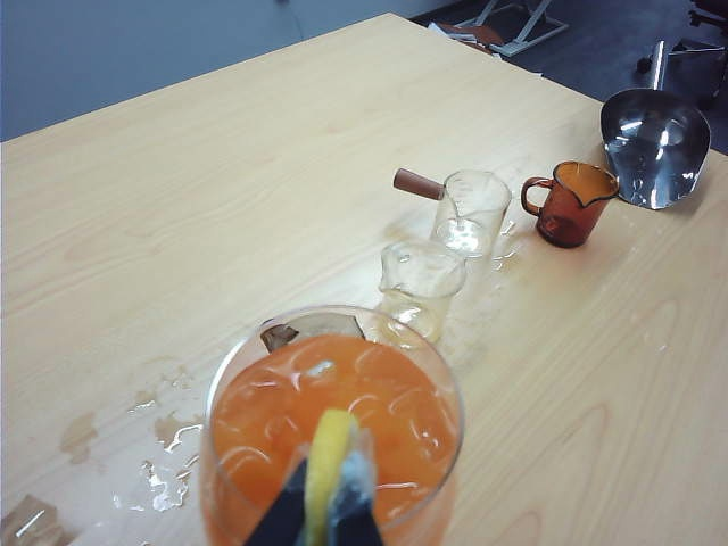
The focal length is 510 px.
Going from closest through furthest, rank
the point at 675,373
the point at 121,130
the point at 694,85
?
the point at 675,373 < the point at 121,130 < the point at 694,85

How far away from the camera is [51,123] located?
159.1 cm

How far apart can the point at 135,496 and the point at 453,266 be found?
26.7cm

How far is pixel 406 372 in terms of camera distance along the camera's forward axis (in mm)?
149

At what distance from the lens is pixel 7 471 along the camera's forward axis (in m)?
0.300

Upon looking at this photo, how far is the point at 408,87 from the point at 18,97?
135.5cm

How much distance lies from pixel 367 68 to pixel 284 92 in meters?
0.137

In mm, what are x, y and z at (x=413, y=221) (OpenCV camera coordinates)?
(38, -51, 498)

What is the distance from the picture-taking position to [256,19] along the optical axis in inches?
79.52

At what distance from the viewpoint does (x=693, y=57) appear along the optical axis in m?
2.807

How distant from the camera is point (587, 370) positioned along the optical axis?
15.55 inches

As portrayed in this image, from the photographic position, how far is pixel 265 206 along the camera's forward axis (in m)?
0.489

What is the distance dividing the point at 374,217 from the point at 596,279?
0.688 feet

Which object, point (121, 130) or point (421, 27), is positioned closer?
point (121, 130)

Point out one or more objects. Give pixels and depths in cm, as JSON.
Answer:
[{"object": "steel scoop", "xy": [659, 147], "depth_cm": 59.6}]

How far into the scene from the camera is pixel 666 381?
39.4 cm

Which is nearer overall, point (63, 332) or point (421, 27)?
point (63, 332)

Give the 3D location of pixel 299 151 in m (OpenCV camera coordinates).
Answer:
(-0.080, -0.133, 0.558)
